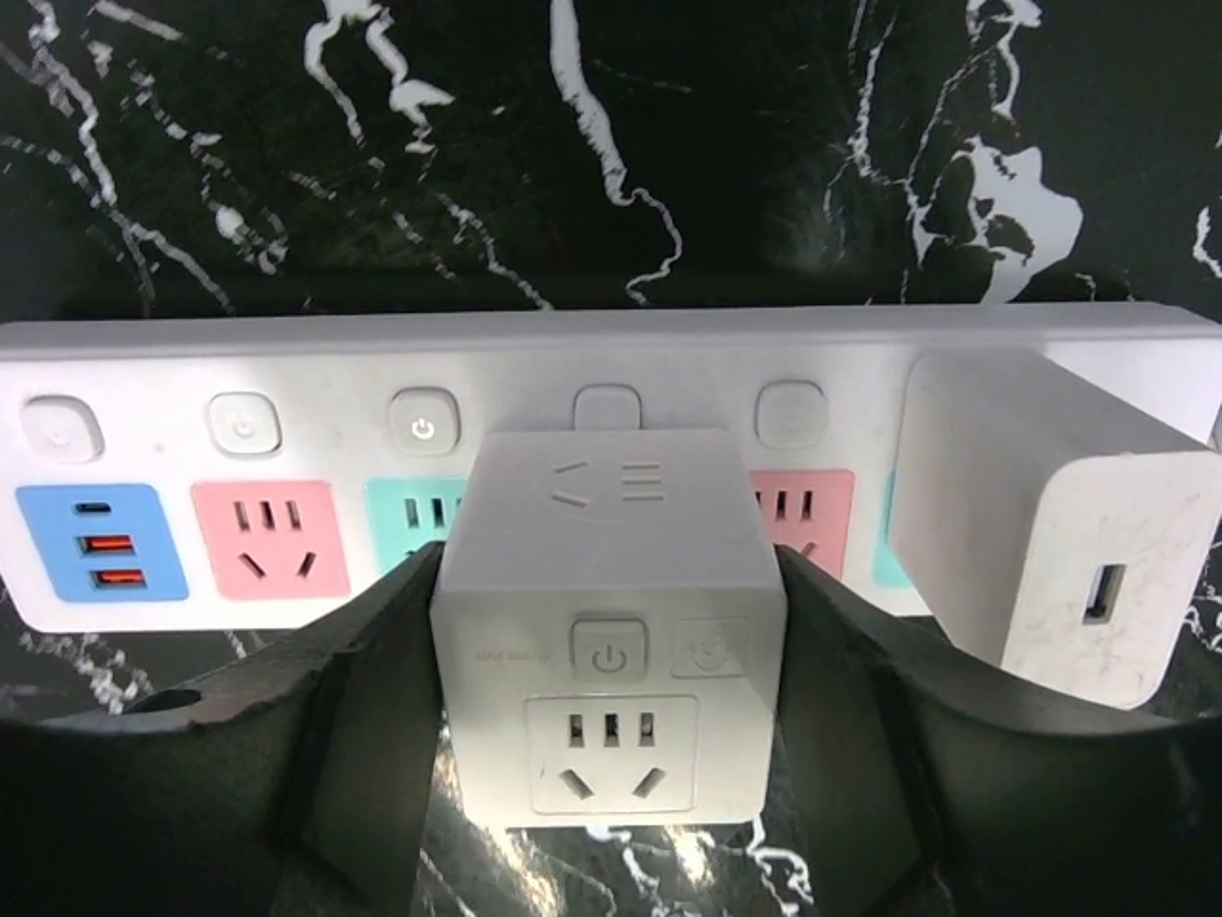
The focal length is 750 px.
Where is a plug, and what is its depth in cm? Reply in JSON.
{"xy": [608, 610], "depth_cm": 12.6}
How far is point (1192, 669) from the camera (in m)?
0.248
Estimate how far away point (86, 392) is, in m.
0.172
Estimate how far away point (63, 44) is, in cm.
16.7
